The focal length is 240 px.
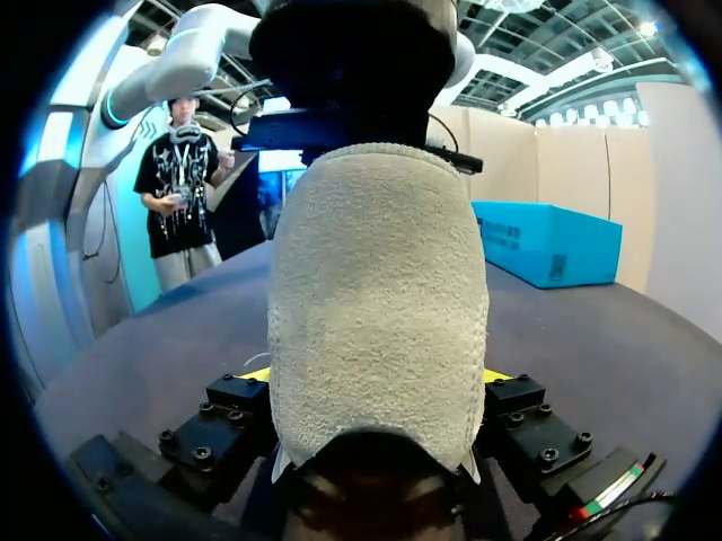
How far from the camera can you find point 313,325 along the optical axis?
0.201 ft

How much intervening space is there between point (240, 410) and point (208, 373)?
0.390 ft

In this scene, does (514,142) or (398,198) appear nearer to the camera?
(398,198)

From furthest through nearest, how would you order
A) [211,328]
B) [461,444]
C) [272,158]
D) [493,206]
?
[272,158], [493,206], [211,328], [461,444]

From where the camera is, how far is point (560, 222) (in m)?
0.30

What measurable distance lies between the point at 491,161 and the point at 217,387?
228.7 cm

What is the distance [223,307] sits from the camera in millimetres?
264

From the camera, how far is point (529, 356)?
0.561 feet

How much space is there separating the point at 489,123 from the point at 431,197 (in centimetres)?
233.3

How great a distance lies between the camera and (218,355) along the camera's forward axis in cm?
16.8

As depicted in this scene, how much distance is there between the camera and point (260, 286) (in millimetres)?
340

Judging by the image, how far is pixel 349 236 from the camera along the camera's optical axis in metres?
0.06

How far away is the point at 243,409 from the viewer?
2.61 inches

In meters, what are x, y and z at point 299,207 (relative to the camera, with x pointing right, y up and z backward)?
(-0.024, 0.022, -0.069)

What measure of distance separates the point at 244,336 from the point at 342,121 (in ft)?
0.67

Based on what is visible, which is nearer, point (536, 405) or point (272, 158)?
point (536, 405)

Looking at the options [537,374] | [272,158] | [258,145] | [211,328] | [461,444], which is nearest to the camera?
[461,444]

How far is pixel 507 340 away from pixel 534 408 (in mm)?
152

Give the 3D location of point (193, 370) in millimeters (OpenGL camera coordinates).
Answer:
(-152, -77, -142)

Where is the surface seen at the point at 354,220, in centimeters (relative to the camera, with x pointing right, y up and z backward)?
(-0.6, 1.6, -6.4)

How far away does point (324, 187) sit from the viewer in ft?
0.22

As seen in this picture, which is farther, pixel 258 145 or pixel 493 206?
pixel 493 206

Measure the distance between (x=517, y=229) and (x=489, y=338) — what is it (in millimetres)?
286
